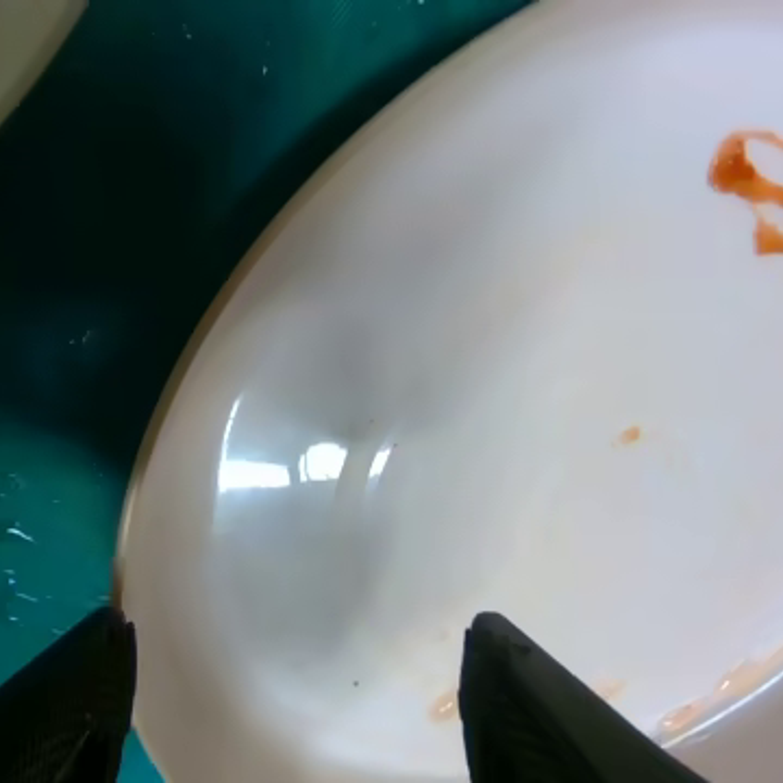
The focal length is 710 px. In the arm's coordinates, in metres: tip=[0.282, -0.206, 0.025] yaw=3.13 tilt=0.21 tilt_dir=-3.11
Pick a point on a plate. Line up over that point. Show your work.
Plate: at (573, 399)
Going straight down, the gripper lands at: (263, 534)
Gap right in the picture ≈ 0.055 m
Gap up in the picture ≈ 0.019 m
Picture right, in the arm's axes = (cos(yaw), sin(yaw)) = (cos(3.13), sin(3.13)) = (-1.000, 0.012)
Picture up, in the arm's axes = (-sin(yaw), cos(yaw)) = (-0.012, -1.000)
Move = gap right · picture right + gap up · picture up = 0.055 · (-1.000, 0.012) + 0.019 · (-0.012, -1.000) = (-0.055, -0.018) m
New position = tip + move = (0.282, -0.206) + (-0.055, -0.018) = (0.227, -0.224) m
Length of the move = √((-0.055)² + (-0.018)²) = 0.058 m
Lined up before the move (within 0.02 m)? 0.058 ≥ 0.02, so no
